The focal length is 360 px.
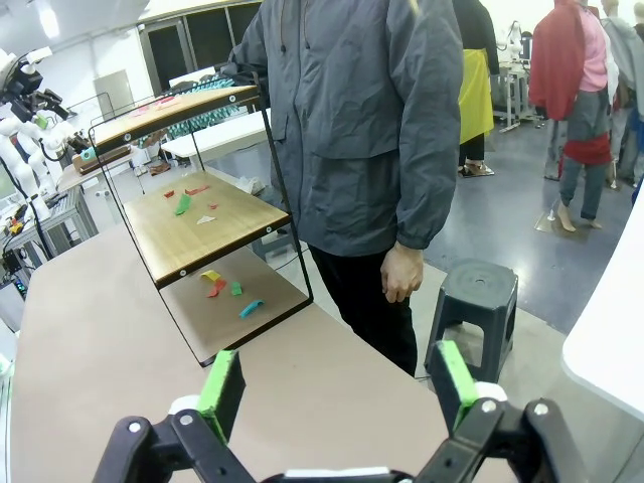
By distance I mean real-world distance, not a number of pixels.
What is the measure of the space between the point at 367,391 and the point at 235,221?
296mm

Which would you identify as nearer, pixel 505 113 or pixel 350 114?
pixel 350 114

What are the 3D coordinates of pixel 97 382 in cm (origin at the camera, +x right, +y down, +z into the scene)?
(-37.4, 21.8, 49.6)

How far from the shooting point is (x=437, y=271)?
72.93 inches

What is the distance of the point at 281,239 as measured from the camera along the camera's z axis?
2419 millimetres

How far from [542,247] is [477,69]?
1.429 m

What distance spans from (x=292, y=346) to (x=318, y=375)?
71 millimetres

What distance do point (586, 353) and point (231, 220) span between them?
53.3cm

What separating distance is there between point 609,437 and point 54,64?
702.9 cm

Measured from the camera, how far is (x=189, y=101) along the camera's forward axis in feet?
1.309

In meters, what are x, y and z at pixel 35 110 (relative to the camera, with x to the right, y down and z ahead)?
(-0.642, -0.318, 0.585)

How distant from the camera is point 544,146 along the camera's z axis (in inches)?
121.56

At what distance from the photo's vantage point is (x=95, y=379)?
0.504 metres

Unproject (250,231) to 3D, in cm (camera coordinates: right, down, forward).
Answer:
(-9.7, -2.7, 48.2)

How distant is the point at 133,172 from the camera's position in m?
5.099

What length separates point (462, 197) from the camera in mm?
2539

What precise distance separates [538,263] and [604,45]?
129.7 centimetres

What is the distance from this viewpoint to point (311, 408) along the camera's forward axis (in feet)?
1.375

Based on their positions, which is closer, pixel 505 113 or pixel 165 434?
pixel 165 434

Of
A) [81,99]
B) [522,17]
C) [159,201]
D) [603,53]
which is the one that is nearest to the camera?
[159,201]

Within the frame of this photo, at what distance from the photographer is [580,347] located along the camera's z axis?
0.389m

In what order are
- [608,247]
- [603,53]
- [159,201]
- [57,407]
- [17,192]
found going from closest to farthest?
[57,407]
[159,201]
[603,53]
[608,247]
[17,192]

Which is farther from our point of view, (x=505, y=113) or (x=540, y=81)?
(x=505, y=113)
